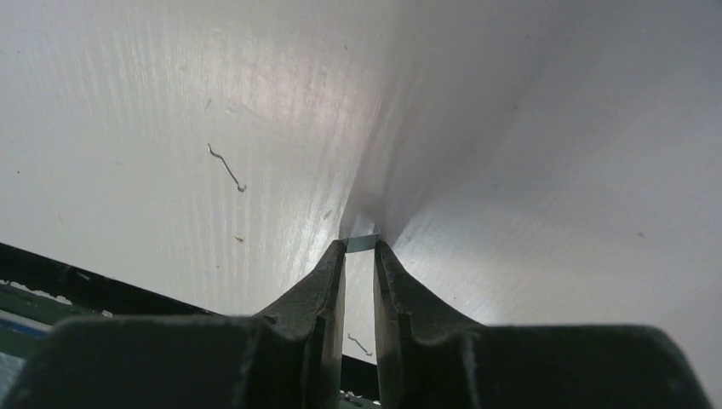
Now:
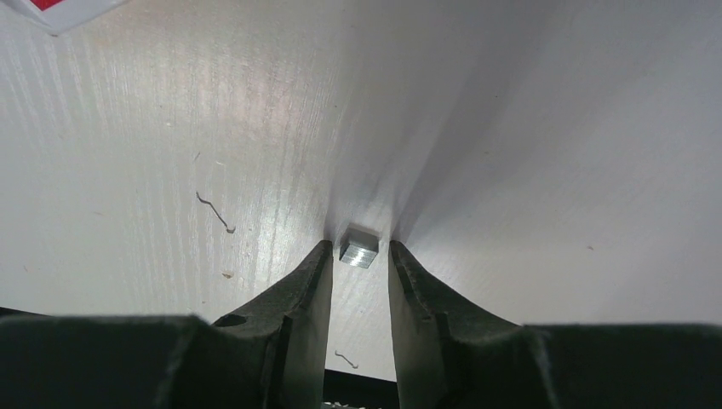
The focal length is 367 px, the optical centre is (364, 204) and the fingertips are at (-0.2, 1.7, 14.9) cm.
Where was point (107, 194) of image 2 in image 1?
[127, 143]
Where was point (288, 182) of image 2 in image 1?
[298, 139]
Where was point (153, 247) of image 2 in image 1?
[169, 203]
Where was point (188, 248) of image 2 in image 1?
[202, 206]
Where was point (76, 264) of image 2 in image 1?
[101, 216]
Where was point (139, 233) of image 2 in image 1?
[156, 186]
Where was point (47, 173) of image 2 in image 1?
[74, 118]
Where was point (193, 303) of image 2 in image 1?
[208, 267]
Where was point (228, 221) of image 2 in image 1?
[239, 178]
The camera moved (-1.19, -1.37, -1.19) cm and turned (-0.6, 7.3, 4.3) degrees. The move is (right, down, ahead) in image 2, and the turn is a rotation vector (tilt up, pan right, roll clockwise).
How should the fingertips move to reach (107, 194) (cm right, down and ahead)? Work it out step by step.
Same point in image 1: (127, 143)
Lens distortion: small
Corrected for the turn = (127, 143) rotated by (0.6, -7.3, -4.3) degrees = (49, 154)
Disparity in x = 49 - 107 = -58 px
Pixels from centre = 49 - 364 = -315 px
Depth = (focal length * move right - pixels from centre * move ahead) / disparity = (367 * (-1.19) - (-315) * (-1.19)) / (-58) = (-436.73 - 374.85) / (-58) = -811.58 / (-58) = 14.0 cm
Right of the camera = (x - centre x) * depth / focal length = (107 - 364) * 14.0 / 367 = -9.8 cm
Down from the camera = (y - centre y) * depth / focal length = (194 - 204) * 14.0 / 367 = -0.4 cm
Offset = (right, down, depth) - fingertips = (-9.8, -0.4, 14.0) - (-0.2, 1.7, 14.9) = (-9.6, -2.1, -0.9) cm
If I closed now, would that point be between the fingertips? no
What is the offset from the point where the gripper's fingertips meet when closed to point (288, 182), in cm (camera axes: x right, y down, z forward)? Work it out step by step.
Same point in image 1: (298, 139)
Lens distortion: small
Corrected for the turn = (298, 139) rotated by (0.6, -7.3, -4.3) degrees = (243, 140)
Disparity in x = 243 - 288 = -45 px
Pixels from centre = 243 - 364 = -121 px
Depth = (focal length * move right - pixels from centre * move ahead) / disparity = (367 * (-1.19) - (-121) * (-1.19)) / (-45) = (-436.73 - 143.99) / (-45) = -580.72 / (-45) = 12.9 cm
Right of the camera = (x - centre x) * depth / focal length = (288 - 364) * 12.9 / 367 = -2.7 cm
Down from the camera = (y - centre y) * depth / focal length = (182 - 204) * 12.9 / 367 = -0.8 cm
Offset = (right, down, depth) - fingertips = (-2.7, -0.8, 12.9) - (-0.2, 1.7, 14.9) = (-2.5, -2.5, -2.0) cm
If I closed now, would that point be between the fingertips? no
